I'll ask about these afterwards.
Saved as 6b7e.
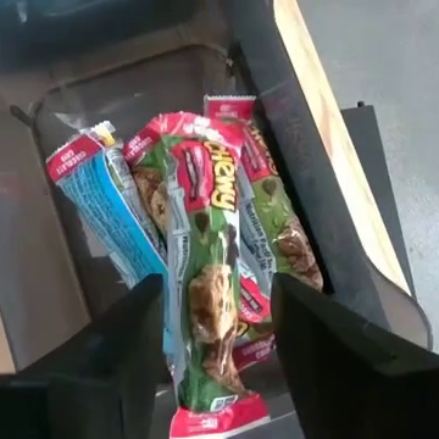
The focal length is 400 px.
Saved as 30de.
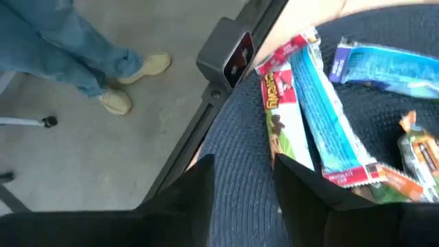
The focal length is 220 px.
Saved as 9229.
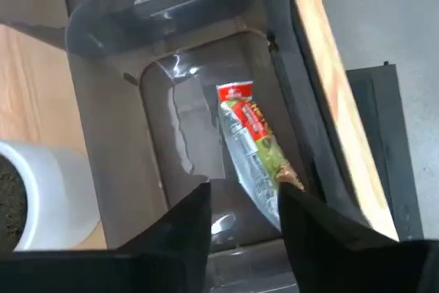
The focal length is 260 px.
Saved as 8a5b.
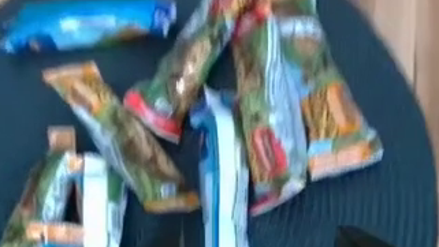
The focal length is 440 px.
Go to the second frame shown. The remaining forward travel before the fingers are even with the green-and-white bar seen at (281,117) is 73 millimeters.
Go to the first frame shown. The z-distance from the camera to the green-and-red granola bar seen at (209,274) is 156 millimeters.
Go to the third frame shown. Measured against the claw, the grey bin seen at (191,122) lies left.
